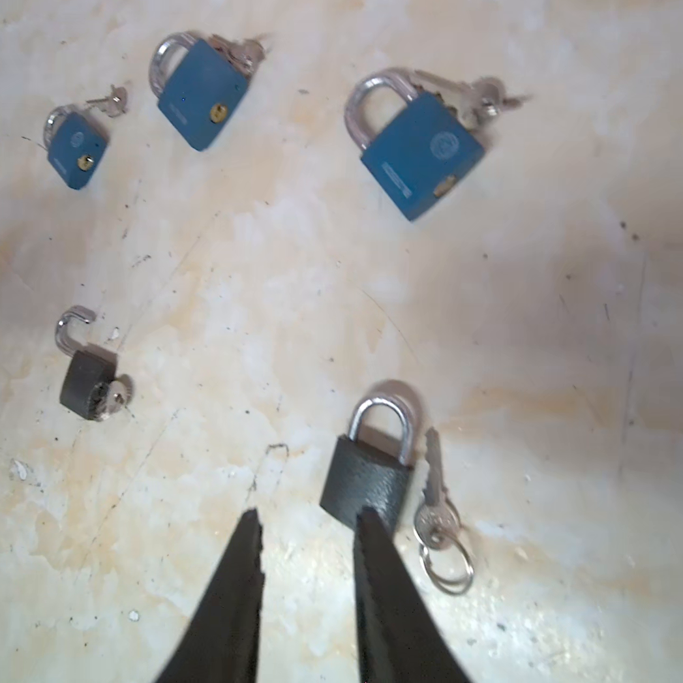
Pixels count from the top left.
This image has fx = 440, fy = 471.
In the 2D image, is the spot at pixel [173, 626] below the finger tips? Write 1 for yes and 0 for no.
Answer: 1
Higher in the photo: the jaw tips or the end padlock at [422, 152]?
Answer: the end padlock at [422, 152]
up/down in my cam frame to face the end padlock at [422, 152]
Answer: up
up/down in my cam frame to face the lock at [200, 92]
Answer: up
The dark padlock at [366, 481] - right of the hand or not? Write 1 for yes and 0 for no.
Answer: 1
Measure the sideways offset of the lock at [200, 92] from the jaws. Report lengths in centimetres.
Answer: left by 5 cm
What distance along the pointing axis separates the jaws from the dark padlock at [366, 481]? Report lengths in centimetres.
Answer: 6 cm
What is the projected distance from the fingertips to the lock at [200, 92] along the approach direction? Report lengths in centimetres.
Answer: 19 cm
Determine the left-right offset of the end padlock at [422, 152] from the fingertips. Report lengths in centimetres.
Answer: right by 5 cm
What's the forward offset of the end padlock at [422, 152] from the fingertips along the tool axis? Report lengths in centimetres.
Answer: 11 cm
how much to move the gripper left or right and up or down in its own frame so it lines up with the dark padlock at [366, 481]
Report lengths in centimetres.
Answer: right by 3 cm and down by 5 cm
